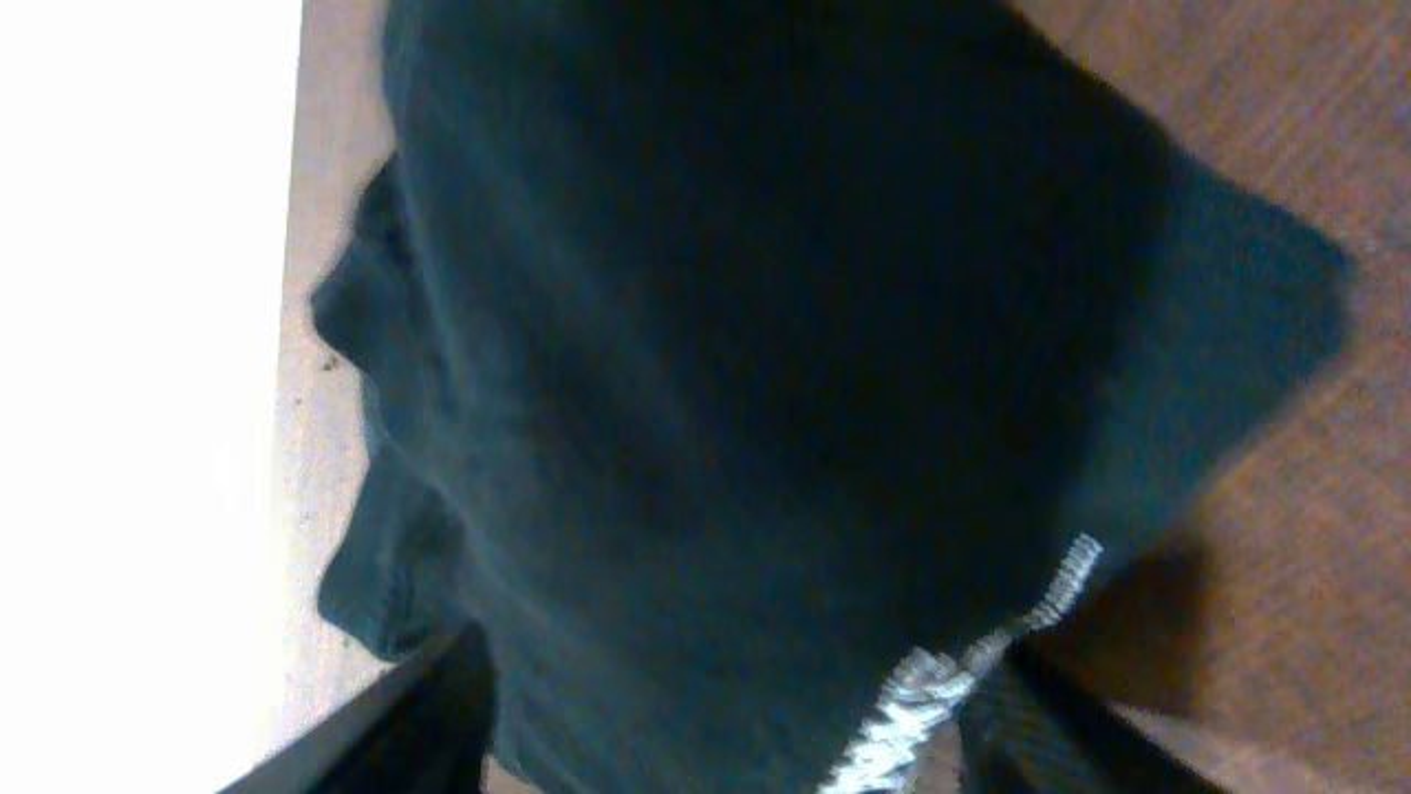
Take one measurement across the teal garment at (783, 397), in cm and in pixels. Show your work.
Actual span ≈ 12.8 cm
Edges: (369, 397), (1282, 397)
Span in the image = 1282 − 369 = 913 px
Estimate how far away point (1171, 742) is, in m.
0.081
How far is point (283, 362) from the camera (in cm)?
29.6
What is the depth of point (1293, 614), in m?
0.071
